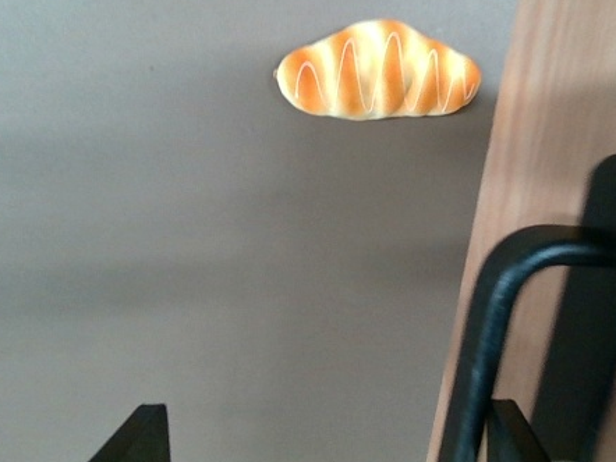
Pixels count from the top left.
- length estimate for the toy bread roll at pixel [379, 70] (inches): 5.2
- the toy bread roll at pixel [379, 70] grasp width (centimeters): 6.1
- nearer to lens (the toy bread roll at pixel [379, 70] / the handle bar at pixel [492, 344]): handle bar
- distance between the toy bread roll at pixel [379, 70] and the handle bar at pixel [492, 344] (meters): 0.233
